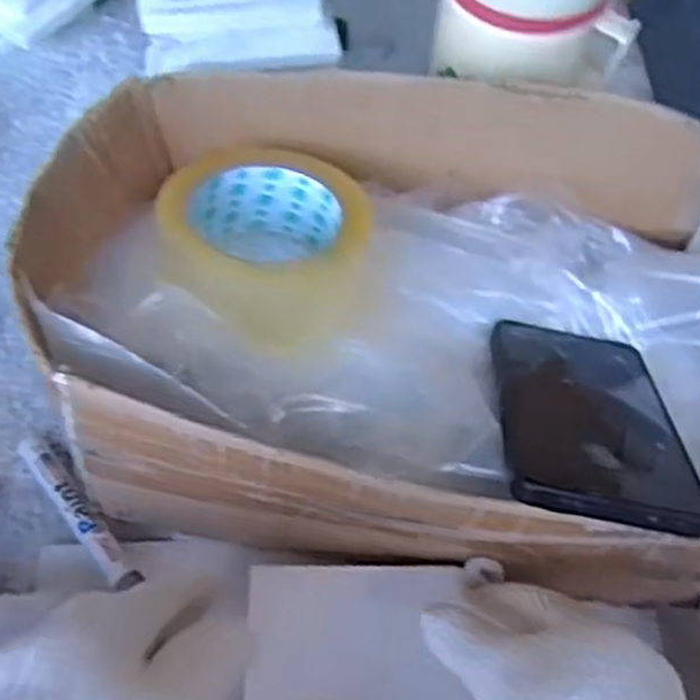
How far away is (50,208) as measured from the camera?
446 millimetres

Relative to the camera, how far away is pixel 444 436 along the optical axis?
381 millimetres

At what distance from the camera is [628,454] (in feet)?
1.77

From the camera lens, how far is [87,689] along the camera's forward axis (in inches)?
10.08

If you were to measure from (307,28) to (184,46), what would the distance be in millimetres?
70

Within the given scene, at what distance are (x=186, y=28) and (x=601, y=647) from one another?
15.33 inches

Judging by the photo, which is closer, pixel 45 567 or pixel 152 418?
pixel 152 418

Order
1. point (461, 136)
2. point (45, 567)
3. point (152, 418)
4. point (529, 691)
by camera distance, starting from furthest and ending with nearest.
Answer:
point (461, 136) → point (45, 567) → point (152, 418) → point (529, 691)

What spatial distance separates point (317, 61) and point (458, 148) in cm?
9.8

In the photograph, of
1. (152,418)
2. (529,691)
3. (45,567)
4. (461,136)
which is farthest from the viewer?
(461,136)

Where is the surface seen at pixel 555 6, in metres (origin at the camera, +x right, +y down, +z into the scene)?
(0.107, -0.178, 0.490)

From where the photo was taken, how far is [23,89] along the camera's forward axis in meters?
0.62

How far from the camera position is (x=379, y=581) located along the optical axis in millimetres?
410

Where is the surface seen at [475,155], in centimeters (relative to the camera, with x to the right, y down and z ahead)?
(7.2, -11.1, 53.6)

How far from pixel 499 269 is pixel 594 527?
18.1 cm

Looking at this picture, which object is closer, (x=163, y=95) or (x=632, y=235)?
(x=163, y=95)

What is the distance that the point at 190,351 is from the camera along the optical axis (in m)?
0.44

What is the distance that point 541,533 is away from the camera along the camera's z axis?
0.37 metres

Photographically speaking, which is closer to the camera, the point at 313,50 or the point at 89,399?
the point at 89,399

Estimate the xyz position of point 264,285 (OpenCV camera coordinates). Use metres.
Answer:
(-0.043, -0.032, 0.456)

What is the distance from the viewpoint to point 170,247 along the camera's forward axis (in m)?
0.45

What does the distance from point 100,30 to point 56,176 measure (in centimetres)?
24.4

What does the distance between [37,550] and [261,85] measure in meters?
0.27
